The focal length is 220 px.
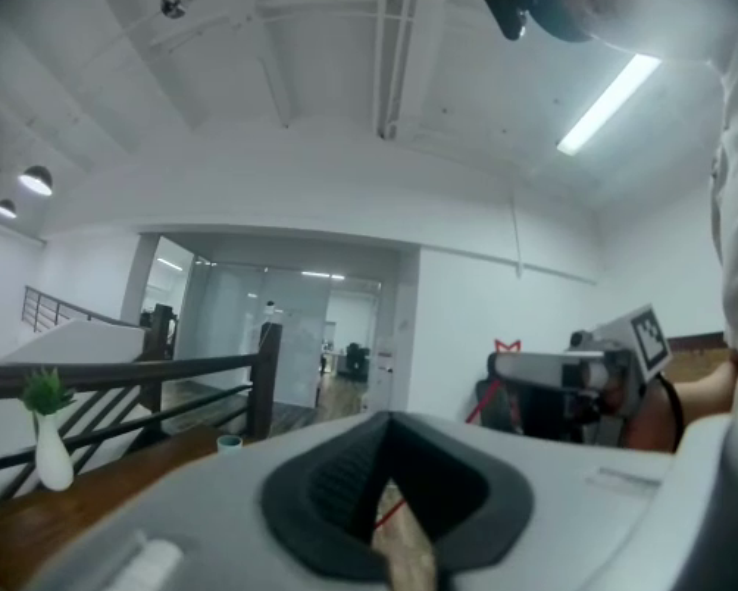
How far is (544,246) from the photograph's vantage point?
6.932 ft

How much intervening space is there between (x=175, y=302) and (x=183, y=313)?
3943mm

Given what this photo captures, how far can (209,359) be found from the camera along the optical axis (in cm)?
108.0

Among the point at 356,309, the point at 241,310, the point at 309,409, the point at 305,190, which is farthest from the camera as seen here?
the point at 356,309

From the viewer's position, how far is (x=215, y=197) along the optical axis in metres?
2.10

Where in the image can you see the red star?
(507, 349)

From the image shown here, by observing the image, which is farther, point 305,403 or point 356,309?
point 356,309

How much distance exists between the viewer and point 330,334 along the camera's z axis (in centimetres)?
533.9

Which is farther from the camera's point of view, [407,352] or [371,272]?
[371,272]

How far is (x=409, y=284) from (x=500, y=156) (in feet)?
6.07

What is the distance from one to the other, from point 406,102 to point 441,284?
1.84 m

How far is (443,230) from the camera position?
2.09m

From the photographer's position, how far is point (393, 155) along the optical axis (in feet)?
7.40

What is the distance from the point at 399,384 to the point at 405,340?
0.52 m

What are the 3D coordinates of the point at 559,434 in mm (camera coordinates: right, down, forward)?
(193, 141, 157)

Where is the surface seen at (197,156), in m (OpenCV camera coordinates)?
(-2.236, -1.819, 2.229)

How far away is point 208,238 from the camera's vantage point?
3.60 m

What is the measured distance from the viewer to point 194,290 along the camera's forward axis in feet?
12.26
